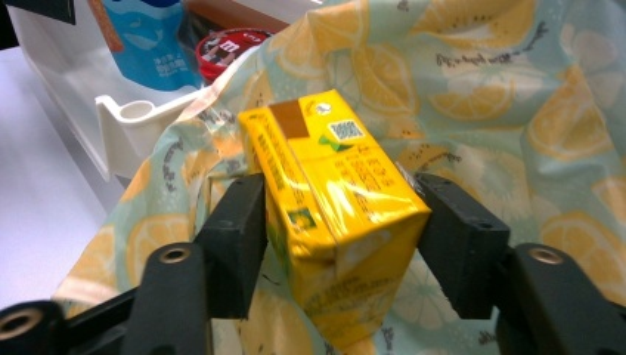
Q: How far does the camera sit from the glossy yellow drink carton at (x=332, y=215)? Report lengths in centimetres.
A: around 7.8 cm
Q: How long would a straight line from pixel (x=90, y=194) to the glossy yellow drink carton at (x=332, y=215) be? Report lengths in centimetres.
A: around 22.1 cm
Q: How far is pixel (x=368, y=17) away from pixel (x=58, y=88)? Report lengths in centimetres.
A: around 30.6 cm
Q: Need the closer of pixel (x=412, y=133) and pixel (x=90, y=194) to the camera.
A: pixel (x=412, y=133)
Q: From the camera, how far is pixel (x=77, y=86)? Report lengths in centimetres.
A: around 32.4 cm
Q: Depth reading at pixel (x=400, y=43)? Report lengths in centimetres.
A: around 13.6 cm
Q: Who is nearer to the camera, pixel (x=58, y=88) or pixel (x=368, y=17)?
A: pixel (x=368, y=17)
